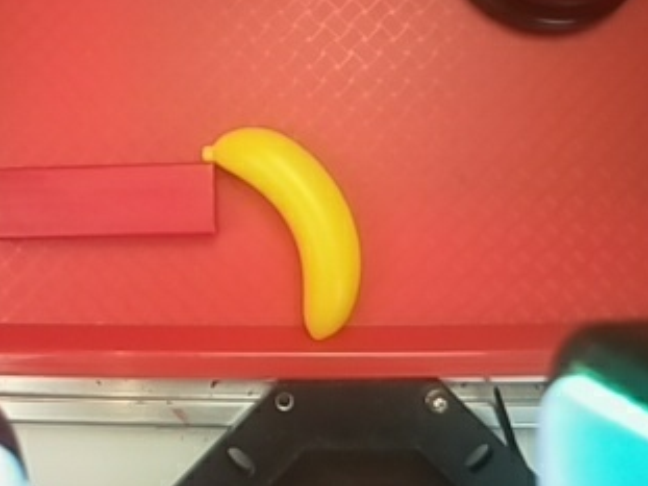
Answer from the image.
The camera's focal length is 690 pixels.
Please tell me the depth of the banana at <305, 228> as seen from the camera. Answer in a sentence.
The camera is separated from the banana at <305, 228> by 26.7 cm.
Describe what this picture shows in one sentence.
A yellow toy banana lies on a red textured surface beside a flat red bar, with parts of a gripper visible along the bottom edge.
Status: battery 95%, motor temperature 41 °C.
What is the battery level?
The battery level is 95%.
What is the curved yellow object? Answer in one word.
Banana
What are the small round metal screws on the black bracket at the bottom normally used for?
They are normally used to fasten parts together.
